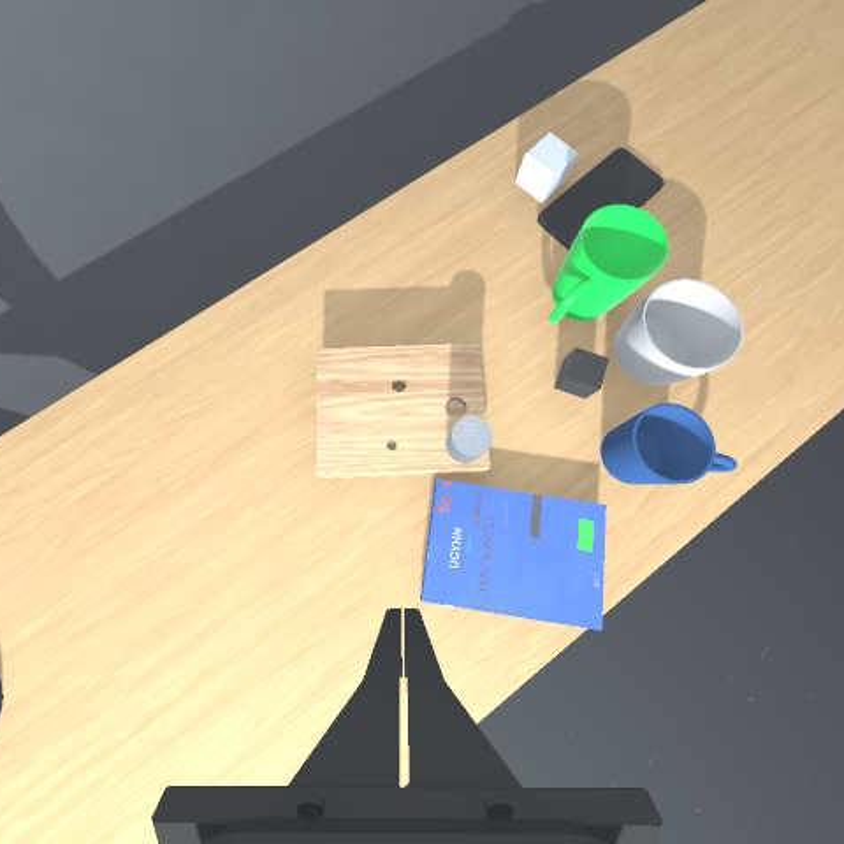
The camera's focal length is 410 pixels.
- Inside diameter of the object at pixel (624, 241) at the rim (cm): 8.2
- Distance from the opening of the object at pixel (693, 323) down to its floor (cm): 6.7
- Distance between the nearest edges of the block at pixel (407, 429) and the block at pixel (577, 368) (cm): 8.8
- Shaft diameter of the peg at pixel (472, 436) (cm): 3.7
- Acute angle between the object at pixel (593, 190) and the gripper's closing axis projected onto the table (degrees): 42
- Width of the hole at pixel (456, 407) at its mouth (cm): 2.2
